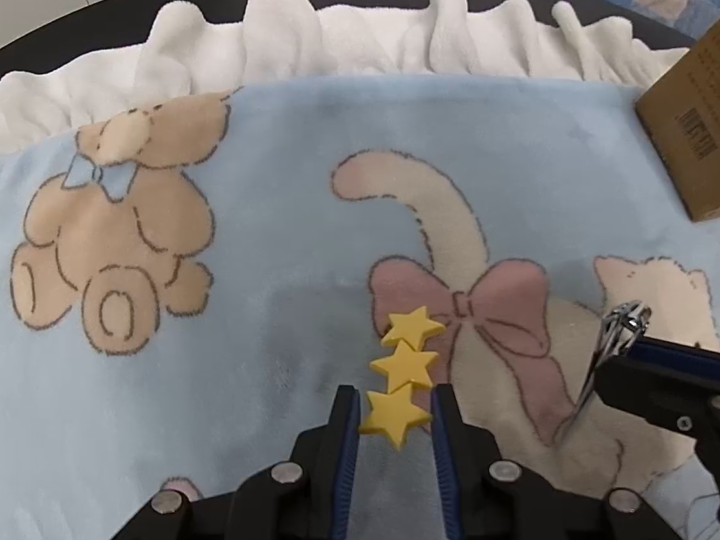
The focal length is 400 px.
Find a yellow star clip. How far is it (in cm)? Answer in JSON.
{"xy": [412, 328], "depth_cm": 13.1}
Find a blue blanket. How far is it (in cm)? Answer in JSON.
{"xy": [167, 284], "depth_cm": 13.0}
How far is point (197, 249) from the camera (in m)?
0.137
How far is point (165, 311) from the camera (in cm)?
12.8
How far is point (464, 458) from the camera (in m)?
0.081
